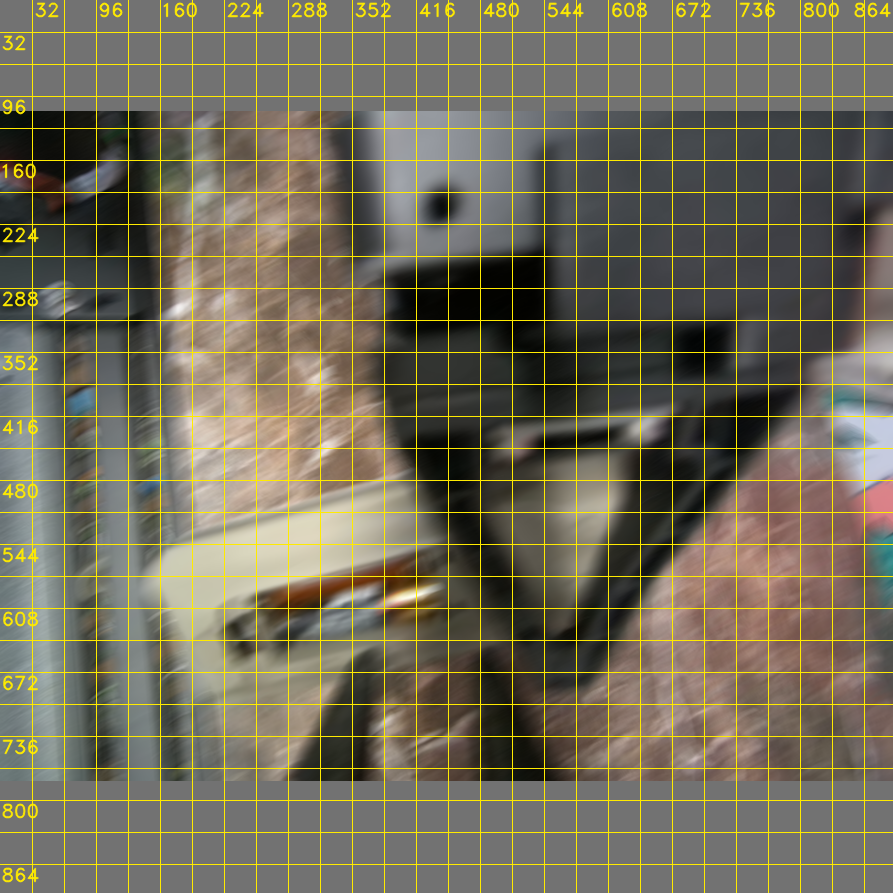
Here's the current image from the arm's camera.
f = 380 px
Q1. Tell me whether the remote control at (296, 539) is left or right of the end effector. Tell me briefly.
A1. Left, no doubt.

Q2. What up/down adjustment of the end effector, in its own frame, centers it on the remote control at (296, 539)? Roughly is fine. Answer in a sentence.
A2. Nudge it 1 inch up.

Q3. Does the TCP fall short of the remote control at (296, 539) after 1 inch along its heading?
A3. No

